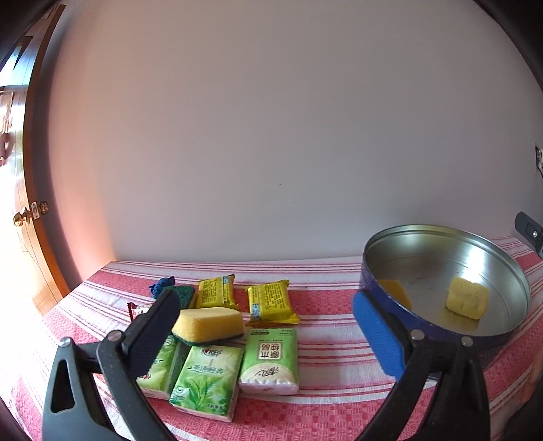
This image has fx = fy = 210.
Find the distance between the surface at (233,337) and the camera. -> Around 194 millimetres.
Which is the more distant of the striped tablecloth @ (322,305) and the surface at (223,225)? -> The surface at (223,225).
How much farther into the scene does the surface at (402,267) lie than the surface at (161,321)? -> Around 203 millimetres.
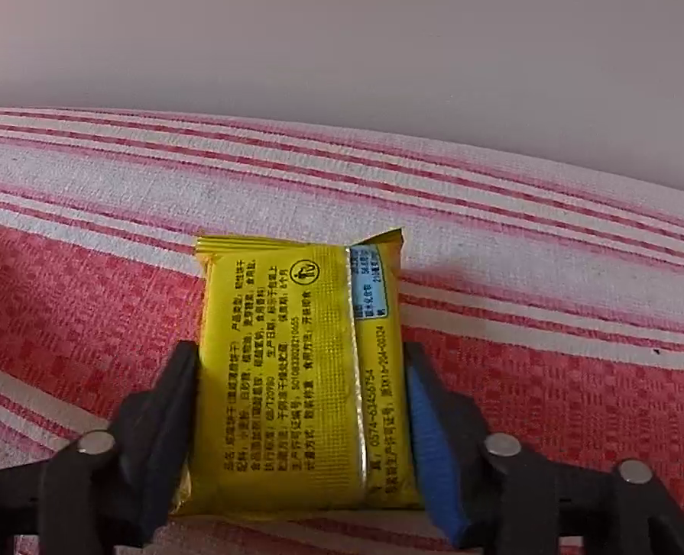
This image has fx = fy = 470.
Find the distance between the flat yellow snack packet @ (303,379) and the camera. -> Around 105 millimetres.
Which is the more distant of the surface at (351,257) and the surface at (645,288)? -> The surface at (645,288).
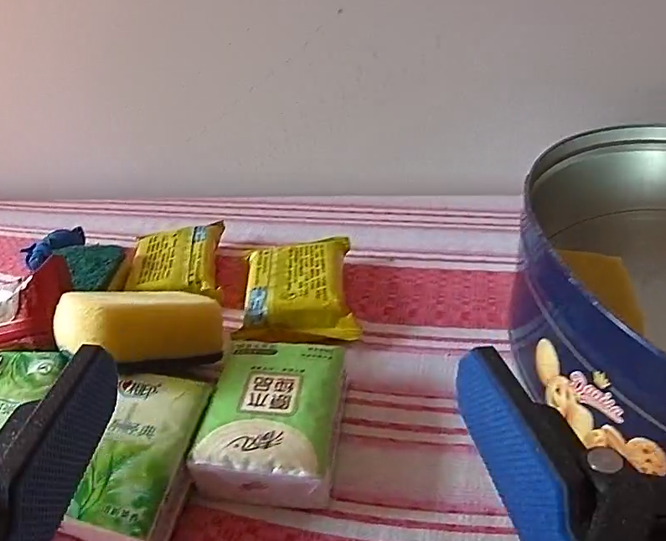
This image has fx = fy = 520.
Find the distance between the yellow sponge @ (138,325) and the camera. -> Around 192 millimetres.
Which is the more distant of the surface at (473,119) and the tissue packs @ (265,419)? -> The surface at (473,119).
